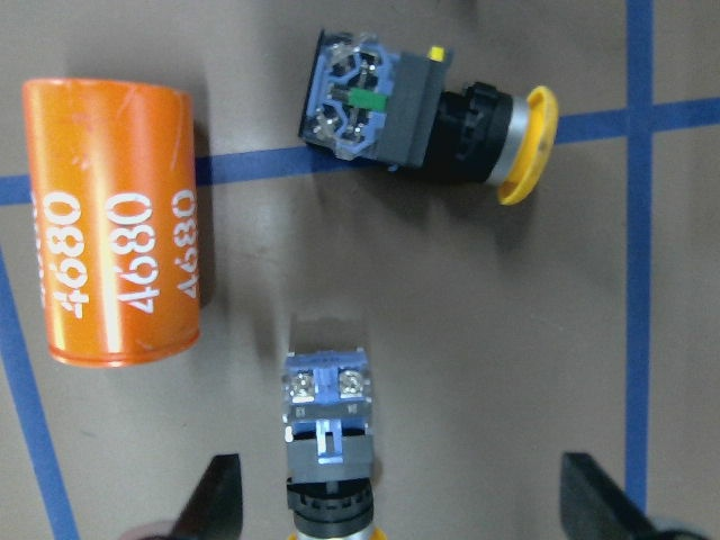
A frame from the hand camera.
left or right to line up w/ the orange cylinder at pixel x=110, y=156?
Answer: I'm going with left.
